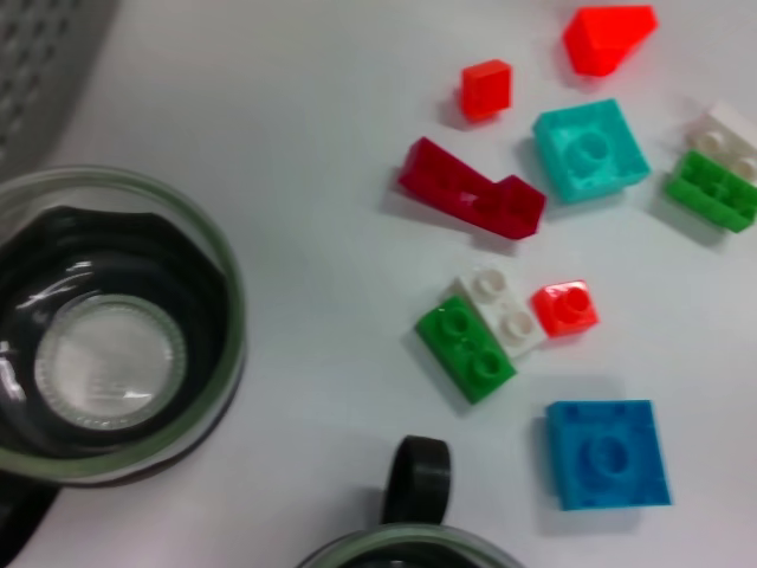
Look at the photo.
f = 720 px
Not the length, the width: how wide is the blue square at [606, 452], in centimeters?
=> 3.3 cm.
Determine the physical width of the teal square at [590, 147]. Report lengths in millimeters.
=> 34 mm.
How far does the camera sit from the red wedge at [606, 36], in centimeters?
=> 26.8 cm.
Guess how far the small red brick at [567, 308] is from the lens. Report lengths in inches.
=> 9.2 in.
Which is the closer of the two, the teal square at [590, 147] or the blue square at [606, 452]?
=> The blue square.
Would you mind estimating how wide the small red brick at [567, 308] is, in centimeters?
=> 1.8 cm.
